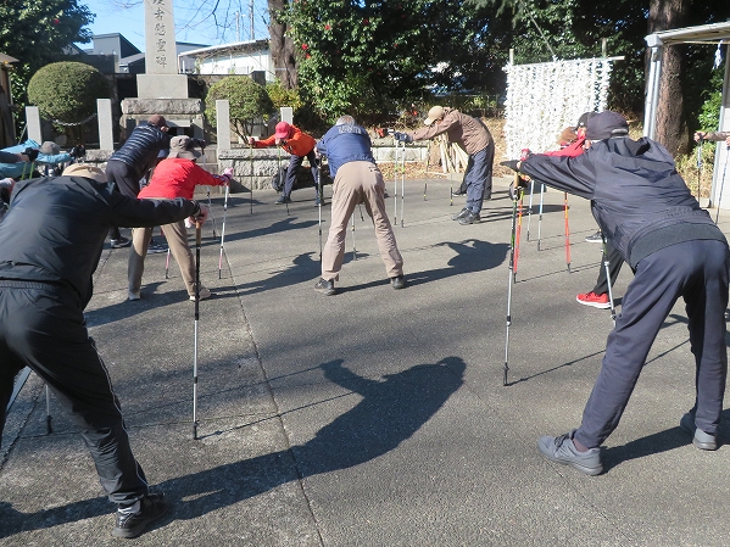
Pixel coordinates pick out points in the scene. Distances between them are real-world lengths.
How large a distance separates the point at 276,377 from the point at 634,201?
2846 millimetres

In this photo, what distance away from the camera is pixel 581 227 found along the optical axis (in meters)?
10.8

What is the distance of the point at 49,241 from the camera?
3.02 metres

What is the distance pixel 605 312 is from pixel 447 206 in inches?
251

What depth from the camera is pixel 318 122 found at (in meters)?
19.2

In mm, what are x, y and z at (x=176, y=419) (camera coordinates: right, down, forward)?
(-1275, 986, 4465)

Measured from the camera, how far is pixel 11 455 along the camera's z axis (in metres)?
4.01

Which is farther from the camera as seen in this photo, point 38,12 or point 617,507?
point 38,12

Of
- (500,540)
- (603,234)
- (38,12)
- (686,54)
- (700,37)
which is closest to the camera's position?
(500,540)

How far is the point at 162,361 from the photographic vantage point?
5.52 m

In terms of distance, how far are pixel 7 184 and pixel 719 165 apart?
11123 millimetres

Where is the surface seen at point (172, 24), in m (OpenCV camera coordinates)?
(-4.44, -5.73, 15.26)

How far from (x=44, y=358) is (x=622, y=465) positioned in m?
3.14

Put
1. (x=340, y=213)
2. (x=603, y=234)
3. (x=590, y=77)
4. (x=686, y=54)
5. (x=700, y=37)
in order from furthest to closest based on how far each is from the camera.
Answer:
1. (x=686, y=54)
2. (x=590, y=77)
3. (x=700, y=37)
4. (x=340, y=213)
5. (x=603, y=234)

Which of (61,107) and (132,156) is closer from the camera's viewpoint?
(132,156)

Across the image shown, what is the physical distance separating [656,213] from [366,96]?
16025 mm

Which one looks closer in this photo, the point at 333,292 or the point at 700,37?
the point at 333,292

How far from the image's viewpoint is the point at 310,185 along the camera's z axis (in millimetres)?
15929

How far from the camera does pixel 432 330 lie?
20.1ft

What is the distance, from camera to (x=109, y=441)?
315 cm

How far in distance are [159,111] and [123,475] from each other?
13.7 meters

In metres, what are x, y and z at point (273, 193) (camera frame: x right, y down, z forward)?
(-2.07, -1.82, 15.06)

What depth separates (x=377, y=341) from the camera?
5.86 m
